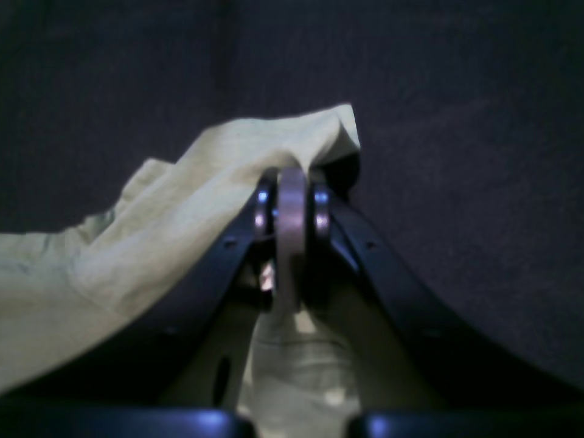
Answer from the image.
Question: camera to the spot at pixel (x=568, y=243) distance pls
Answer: 177 mm

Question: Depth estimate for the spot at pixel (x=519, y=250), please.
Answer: 180 mm

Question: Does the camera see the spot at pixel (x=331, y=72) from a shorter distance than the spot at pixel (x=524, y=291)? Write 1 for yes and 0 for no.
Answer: 0

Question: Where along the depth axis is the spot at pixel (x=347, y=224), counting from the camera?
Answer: 86 mm

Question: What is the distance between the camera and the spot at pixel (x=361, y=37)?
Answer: 206 mm

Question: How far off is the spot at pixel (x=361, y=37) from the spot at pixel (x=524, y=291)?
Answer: 176 mm

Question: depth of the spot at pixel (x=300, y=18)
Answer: 213 mm

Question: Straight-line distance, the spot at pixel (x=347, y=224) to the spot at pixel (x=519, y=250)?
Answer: 146 mm

